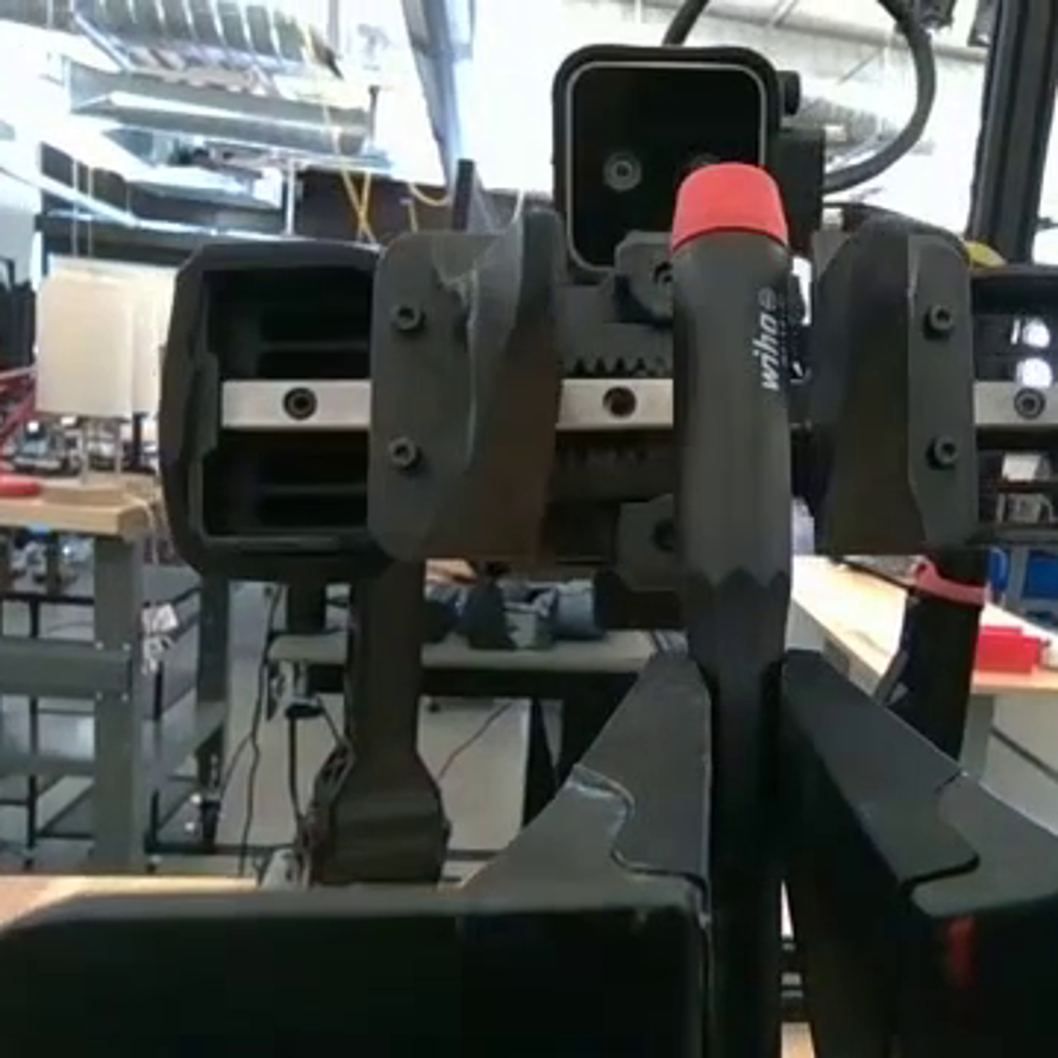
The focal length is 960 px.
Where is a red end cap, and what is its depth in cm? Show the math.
Position in the image: (730, 192)
Edge pixels: (678, 208), (780, 202)
Apparent size = √((780 − 678)² + (208 − 202)²) = 102 px
True size ≈ 1.3 cm
Distance from the camera = focal length × true size / apparent size = 960 × 1.3 / 102 = 12.2 cm
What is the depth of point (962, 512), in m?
0.177
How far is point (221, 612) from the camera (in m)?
2.436
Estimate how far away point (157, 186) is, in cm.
497.7
